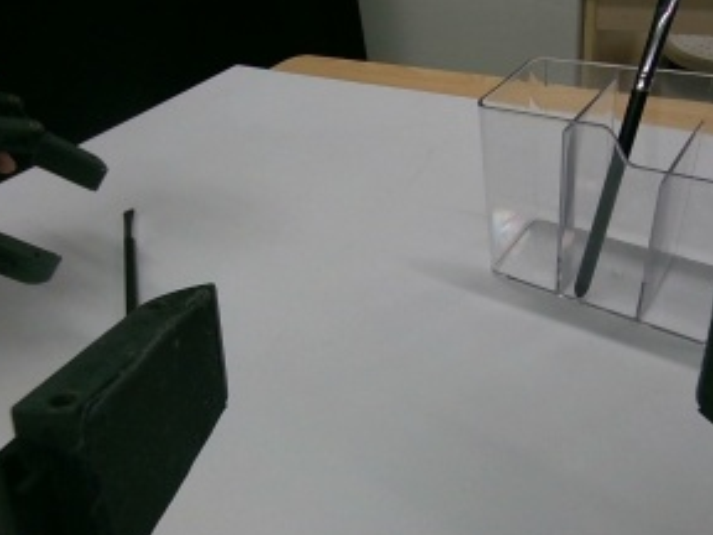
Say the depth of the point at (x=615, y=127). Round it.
25 cm
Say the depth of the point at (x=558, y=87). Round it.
26 cm
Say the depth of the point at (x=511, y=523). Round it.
19 cm
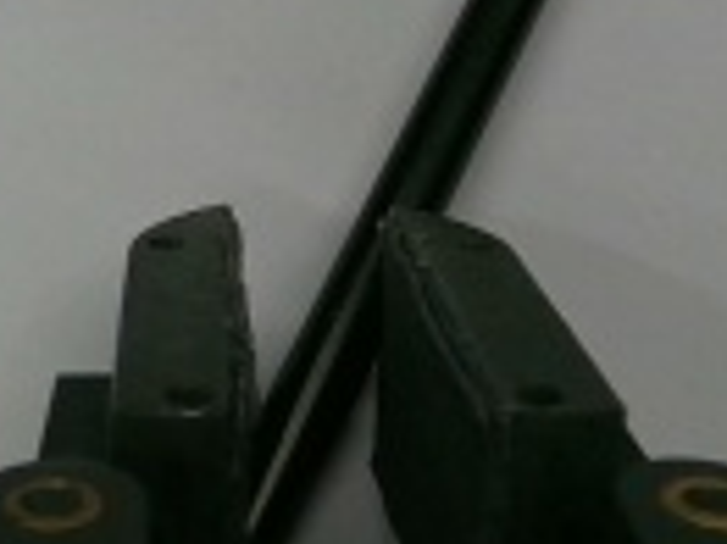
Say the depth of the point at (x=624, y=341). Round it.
12 cm
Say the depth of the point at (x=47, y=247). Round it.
12 cm
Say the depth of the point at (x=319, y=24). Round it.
13 cm
